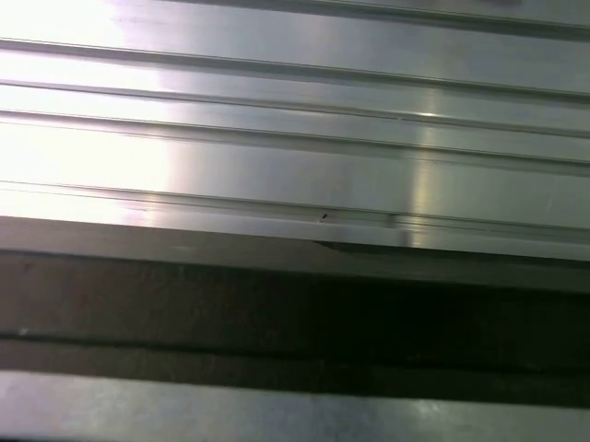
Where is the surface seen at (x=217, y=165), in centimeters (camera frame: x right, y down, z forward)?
(-4.4, -3.5, 21.1)

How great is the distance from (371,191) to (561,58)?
13.6cm

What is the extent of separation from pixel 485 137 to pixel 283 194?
123mm

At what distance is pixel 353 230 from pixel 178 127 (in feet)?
0.389

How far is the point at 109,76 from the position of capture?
0.202 metres

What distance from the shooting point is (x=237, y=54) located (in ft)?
0.671

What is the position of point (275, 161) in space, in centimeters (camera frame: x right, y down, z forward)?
(-1.1, -3.7, 21.2)

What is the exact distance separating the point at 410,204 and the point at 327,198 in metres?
0.050

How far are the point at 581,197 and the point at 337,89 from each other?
0.161m

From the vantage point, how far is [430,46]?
0.687ft

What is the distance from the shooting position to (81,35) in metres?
0.201

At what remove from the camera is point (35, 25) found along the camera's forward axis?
20.0 centimetres

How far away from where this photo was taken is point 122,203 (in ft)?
0.718

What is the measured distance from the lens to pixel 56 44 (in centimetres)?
20.1

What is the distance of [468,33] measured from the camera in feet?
0.690

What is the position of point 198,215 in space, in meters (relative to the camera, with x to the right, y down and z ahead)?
(-0.058, -0.007, 0.221)

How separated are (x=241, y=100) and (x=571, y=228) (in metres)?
0.212

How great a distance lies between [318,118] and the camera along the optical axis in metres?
0.207
